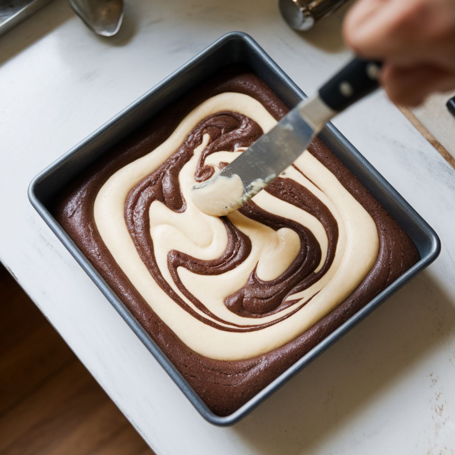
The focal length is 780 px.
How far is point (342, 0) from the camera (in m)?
0.703
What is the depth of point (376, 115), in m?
0.710
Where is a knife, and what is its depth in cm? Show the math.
Pixel: (285, 141)
Opposite edges: (202, 211), (379, 61)
Span in the image = √((379 − 202)² + (211 − 61)²) = 232 px
Physical span ≈ 16.8 cm
Depth = focal length × physical span ÷ span in the image = 780 × 16.8 ÷ 232 = 56.5 cm
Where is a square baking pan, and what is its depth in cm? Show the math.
Pixel: (162, 98)
Opposite edges: (92, 134), (411, 277)
Span in the image = √((411 − 92)² + (277 − 134)²) = 350 px
Physical span ≈ 28.7 cm
Depth = focal length × physical span ÷ span in the image = 780 × 28.7 ÷ 350 = 64.0 cm
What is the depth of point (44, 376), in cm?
82.8
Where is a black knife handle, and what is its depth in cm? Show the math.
Pixel: (350, 83)
Opposite edges: (325, 102), (381, 62)
Span in the image = √((381 − 325)² + (102 − 62)²) = 69 px
Physical span ≈ 4.4 cm
Depth = focal length × physical span ÷ span in the image = 780 × 4.4 ÷ 69 = 49.7 cm
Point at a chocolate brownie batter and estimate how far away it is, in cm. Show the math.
Pixel: (255, 289)
Opposite edges: (116, 147), (329, 333)
Span in the image = √((329 − 116)² + (333 − 147)²) = 283 px
Physical span ≈ 23.0 cm
Depth = focal length × physical span ÷ span in the image = 780 × 23.0 ÷ 283 = 63.4 cm
